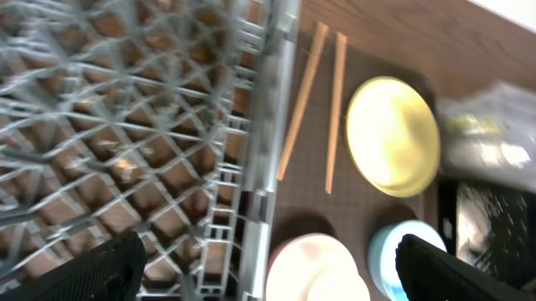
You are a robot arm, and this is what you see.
Euclidean distance to the grey dish rack at (129,72) from fingertips: 29.0 cm.
the thin wooden chopstick at (321,33) left or right of hand: Right.
depth at the thin wooden chopstick at (321,33): 42.4 cm.
